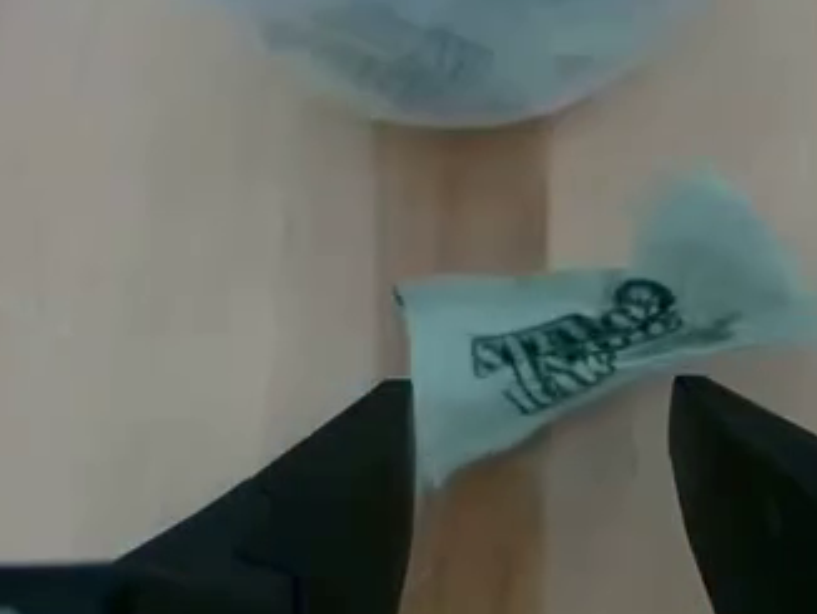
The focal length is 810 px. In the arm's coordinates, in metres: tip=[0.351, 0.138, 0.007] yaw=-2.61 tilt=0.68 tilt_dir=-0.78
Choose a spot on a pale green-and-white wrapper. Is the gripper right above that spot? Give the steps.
Pale green-and-white wrapper: at (530, 342)
Going straight down, the gripper lands at: (555, 419)
Offset right in the picture ≈ -0.003 m
Offset up in the picture ≈ 0.010 m
Picture right, in the arm's axes = (cos(yaw), sin(yaw)) = (cos(-2.61), sin(-2.61)) = (-0.862, -0.507)
Picture up, in the arm's axes = (-sin(yaw), cos(yaw)) = (0.507, -0.862)
Move = offset right · picture right + offset up · picture up = -0.003 · (-0.862, -0.507) + 0.010 · (0.507, -0.862) = (0.008, -0.007) m
Target = tip + move = (0.351, 0.138) + (0.008, -0.007) = (0.359, 0.131) m
Distance to move = √(0.008² + (-0.007)²) = 0.011 m
Lined up (within 0.02 m)? 0.011 < 0.02, so yes
